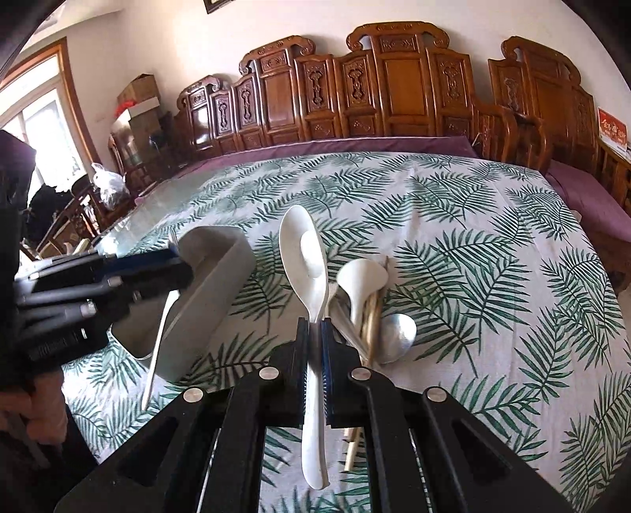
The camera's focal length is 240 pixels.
The palm-leaf cloth at (473, 237) lies at roughly 27.8 centimetres from the camera.
The camera is separated from the tray at (213, 292) by 25.2 centimetres.
Of the white plastic spoon at (304, 261) and point (420, 91), the camera is farther from point (420, 91).
From where the picture was taken, the metal spoon at (396, 336) is about 19.2 centimetres away.
The Euclidean distance from the tray at (213, 292) to the palm-leaf cloth at (473, 237) measures 33.7 centimetres.
The image puts point (256, 168) at a depth of 66.7 centimetres.
